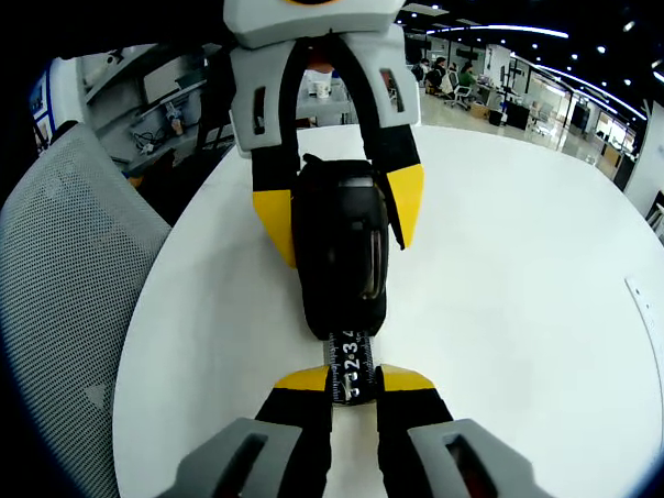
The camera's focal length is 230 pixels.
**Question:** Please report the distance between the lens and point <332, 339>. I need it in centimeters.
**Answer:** roughly 12.3 cm

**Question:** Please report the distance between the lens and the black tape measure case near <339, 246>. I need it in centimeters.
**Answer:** roughly 10.3 cm

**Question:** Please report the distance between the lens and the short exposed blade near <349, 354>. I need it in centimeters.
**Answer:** roughly 11.5 cm

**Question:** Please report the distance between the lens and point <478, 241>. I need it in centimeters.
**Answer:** roughly 18.3 cm

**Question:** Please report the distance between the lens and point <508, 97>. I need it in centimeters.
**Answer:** roughly 282.4 cm

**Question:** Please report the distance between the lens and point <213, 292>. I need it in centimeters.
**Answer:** roughly 17.0 cm

